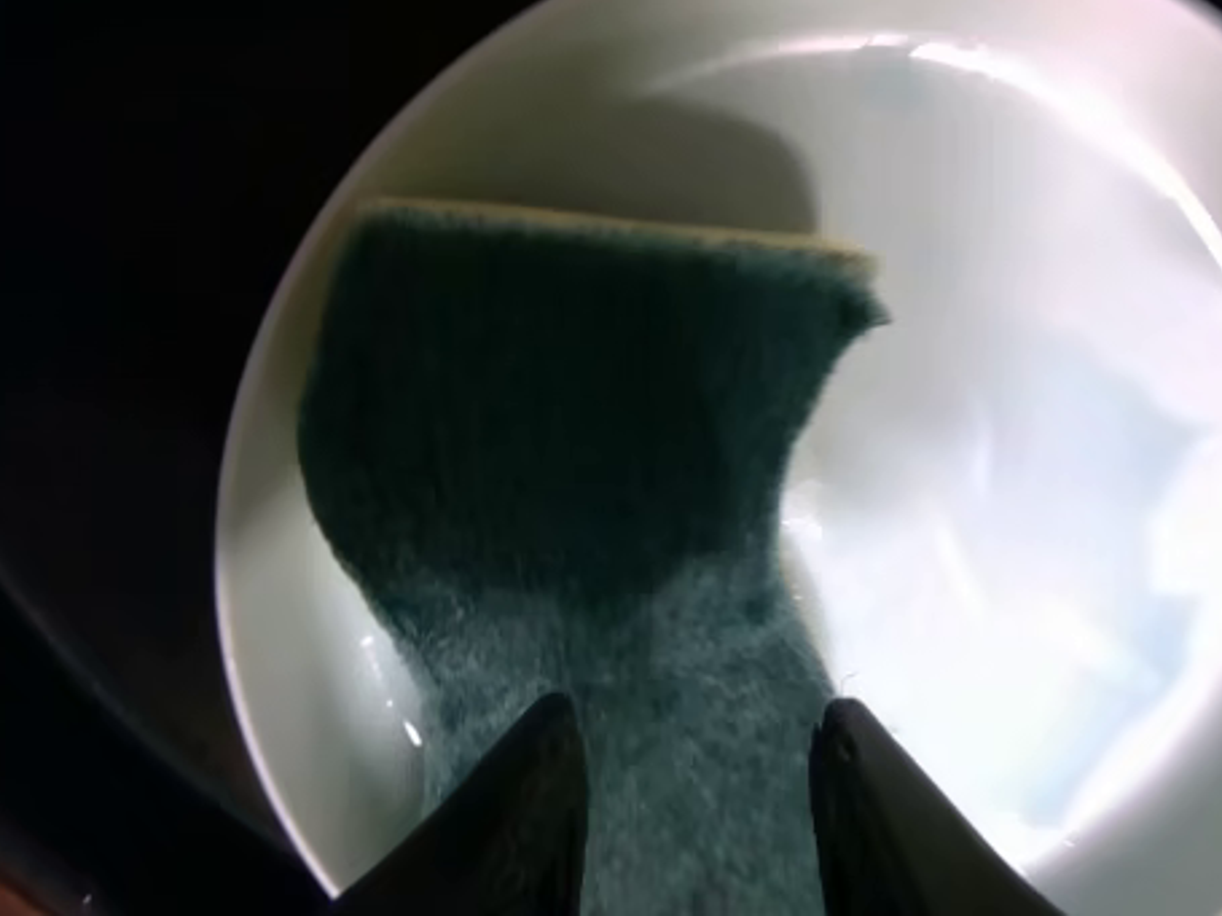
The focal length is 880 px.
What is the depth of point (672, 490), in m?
0.116
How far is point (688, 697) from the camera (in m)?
0.121
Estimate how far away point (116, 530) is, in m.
0.136
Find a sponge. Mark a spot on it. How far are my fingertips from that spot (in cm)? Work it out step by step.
Where the fingertips would meet: pixel (688, 741), depth ≈ 9.5 cm
Sponge: pixel (570, 366), depth ≈ 11.1 cm
Forward = object depth − fingertip depth = 11.1 − 9.5 = 1.6 cm
Right of the fingertips ≈ -1.5 cm
Down from the fingertips ≈ -4.2 cm
Total distance = √(forward² + right² + down²) = √(1.6² + (-1.5)² + (-4.2)²) = 4.7 cm
